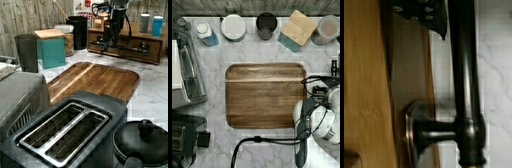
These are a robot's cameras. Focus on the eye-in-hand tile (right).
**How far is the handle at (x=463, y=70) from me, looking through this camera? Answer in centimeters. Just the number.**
17.0

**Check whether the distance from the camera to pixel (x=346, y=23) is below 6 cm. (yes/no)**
No

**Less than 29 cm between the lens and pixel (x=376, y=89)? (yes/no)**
Yes

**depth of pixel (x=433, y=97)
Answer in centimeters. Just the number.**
25.5

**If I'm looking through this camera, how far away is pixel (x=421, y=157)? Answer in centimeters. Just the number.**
18.4

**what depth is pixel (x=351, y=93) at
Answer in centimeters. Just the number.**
14.7

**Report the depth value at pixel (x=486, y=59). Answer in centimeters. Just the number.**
24.5

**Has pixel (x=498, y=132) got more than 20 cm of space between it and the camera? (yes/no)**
Yes

